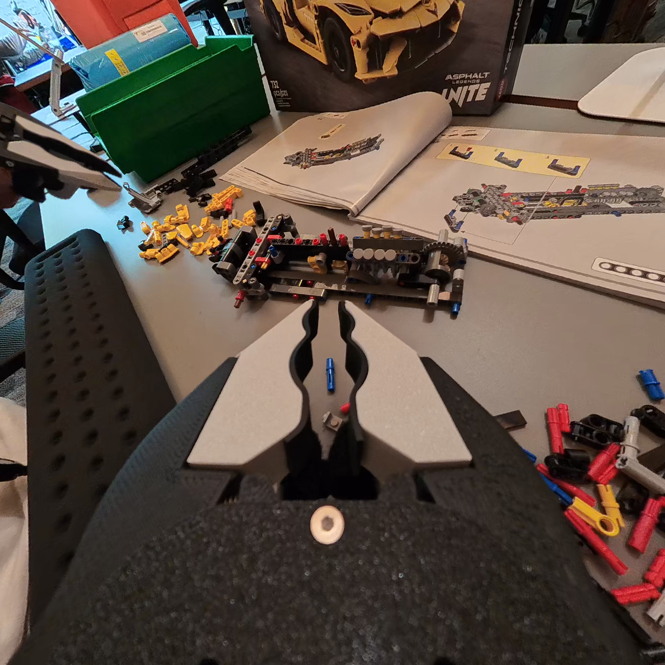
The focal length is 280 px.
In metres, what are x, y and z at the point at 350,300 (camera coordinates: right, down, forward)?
(0.015, -0.027, 0.232)

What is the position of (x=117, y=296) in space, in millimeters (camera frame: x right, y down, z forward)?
(-220, -36, 285)

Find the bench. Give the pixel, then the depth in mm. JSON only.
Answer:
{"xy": [539, 342], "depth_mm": 177}

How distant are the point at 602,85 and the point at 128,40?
126.5 cm

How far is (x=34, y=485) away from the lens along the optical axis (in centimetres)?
18.0

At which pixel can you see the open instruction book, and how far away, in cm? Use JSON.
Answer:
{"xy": [393, 170], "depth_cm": 29.9}

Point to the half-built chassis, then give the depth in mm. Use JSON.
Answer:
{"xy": [345, 264], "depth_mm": 238}

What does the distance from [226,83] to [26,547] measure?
61.0 cm

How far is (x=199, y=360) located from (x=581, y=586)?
243 mm

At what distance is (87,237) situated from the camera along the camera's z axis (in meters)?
0.361

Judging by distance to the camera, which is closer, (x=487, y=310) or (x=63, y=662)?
(x=63, y=662)

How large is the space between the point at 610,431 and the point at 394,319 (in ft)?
0.429

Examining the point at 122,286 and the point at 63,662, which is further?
the point at 122,286

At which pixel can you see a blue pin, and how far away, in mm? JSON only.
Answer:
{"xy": [330, 374], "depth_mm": 192}

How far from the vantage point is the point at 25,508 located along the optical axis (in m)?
0.192

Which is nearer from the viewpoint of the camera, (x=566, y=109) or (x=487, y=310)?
(x=487, y=310)

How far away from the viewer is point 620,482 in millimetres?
131

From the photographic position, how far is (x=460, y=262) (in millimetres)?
220

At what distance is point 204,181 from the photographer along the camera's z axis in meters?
0.413

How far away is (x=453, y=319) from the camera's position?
20.0 centimetres

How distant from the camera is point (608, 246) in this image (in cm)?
20.0
